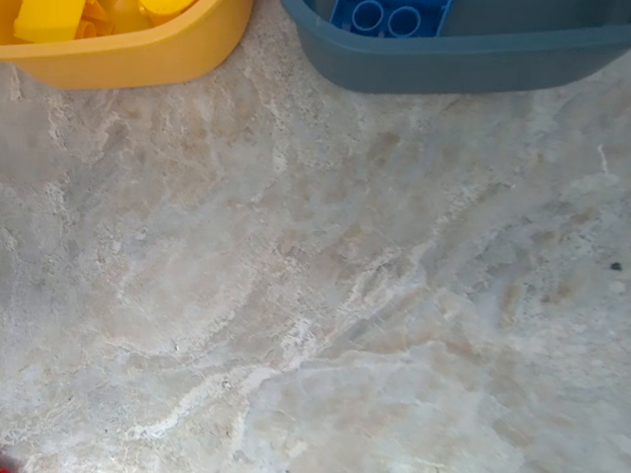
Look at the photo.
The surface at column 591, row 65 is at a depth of 216 mm.
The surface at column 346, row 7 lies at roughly 237 mm from the camera.
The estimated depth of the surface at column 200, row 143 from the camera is 246 mm.
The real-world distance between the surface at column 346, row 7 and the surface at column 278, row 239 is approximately 107 mm.
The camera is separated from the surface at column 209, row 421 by 226 mm.
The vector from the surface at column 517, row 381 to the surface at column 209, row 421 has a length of 147 mm.
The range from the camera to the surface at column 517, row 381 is 231 mm.
